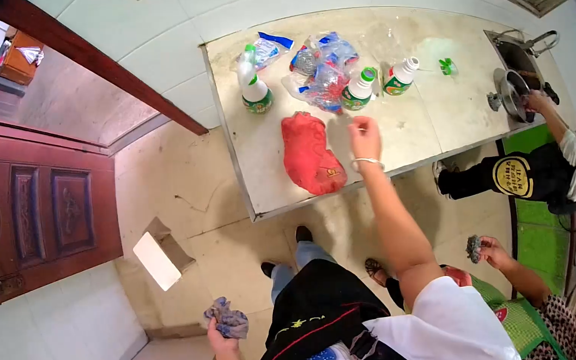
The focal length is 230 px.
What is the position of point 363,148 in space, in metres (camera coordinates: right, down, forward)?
(0.138, -0.061, 0.412)

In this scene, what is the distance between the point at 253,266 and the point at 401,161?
106.3 cm

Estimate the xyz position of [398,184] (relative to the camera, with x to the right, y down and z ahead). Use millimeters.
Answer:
(665, 14, 1300)

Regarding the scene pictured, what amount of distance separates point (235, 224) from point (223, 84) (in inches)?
36.23

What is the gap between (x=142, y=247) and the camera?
3.566 feet

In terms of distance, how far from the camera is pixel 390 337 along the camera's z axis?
0.193 m

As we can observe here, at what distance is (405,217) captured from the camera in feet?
1.146

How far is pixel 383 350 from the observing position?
180 mm

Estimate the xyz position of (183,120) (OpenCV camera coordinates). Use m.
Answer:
(-0.527, -0.314, 1.081)

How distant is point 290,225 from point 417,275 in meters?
1.072

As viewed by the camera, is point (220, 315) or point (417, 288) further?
point (220, 315)

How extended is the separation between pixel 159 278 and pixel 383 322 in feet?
4.132

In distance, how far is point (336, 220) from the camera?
1390mm

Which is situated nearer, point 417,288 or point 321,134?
point 417,288

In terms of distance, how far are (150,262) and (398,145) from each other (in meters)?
1.308

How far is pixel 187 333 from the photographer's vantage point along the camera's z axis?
1.287 metres

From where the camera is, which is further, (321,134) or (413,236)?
(321,134)

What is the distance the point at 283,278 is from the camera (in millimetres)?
1058

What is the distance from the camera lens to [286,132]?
60.6 centimetres

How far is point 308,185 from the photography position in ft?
1.919

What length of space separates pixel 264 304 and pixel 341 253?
0.585m
